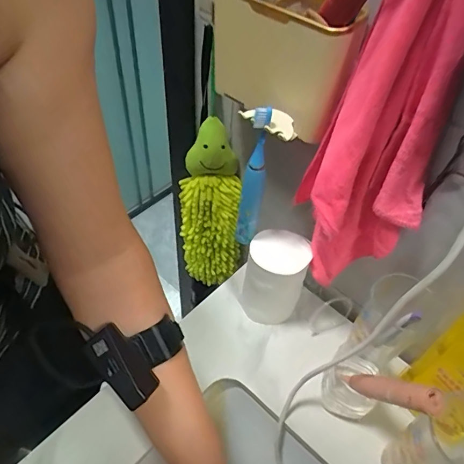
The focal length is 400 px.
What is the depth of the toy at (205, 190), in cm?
66.0
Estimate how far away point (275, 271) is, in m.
0.515
